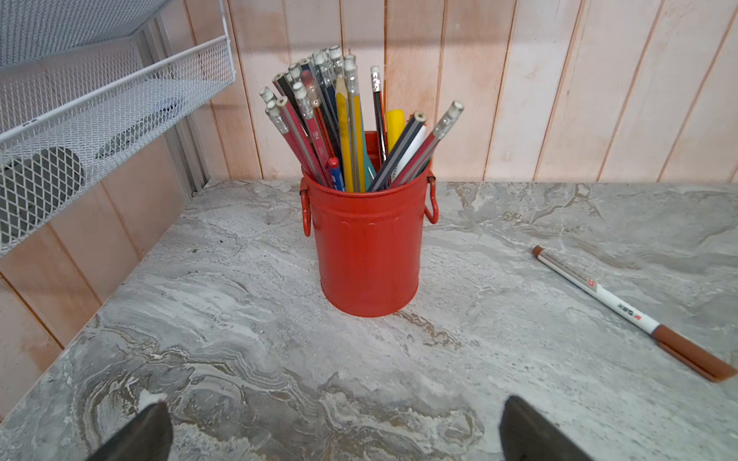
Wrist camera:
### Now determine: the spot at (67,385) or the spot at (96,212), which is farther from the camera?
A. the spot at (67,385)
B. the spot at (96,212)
B. the spot at (96,212)

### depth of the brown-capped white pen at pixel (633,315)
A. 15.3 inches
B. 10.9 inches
B. 10.9 inches

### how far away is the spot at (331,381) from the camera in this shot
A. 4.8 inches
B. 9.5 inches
B. 9.5 inches

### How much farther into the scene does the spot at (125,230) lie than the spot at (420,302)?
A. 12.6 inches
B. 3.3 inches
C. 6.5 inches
B. 3.3 inches

